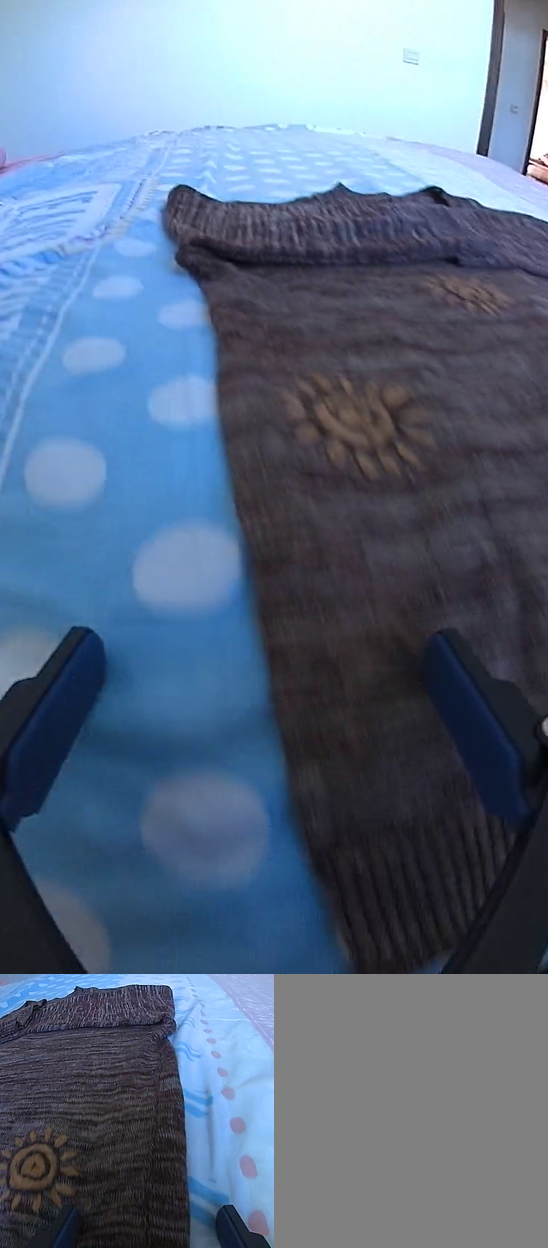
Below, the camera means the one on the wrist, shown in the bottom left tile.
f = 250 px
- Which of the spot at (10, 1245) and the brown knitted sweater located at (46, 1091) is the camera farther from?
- the brown knitted sweater located at (46, 1091)
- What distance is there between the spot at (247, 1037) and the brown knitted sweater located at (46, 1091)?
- 8.5 in
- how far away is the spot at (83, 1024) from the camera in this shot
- 11.6 in
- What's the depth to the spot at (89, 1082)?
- 7.8 in
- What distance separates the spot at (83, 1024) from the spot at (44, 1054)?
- 2.9 in
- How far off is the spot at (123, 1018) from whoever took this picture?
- 11.3 in
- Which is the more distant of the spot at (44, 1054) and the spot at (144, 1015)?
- the spot at (144, 1015)
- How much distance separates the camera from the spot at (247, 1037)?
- 10.1 in
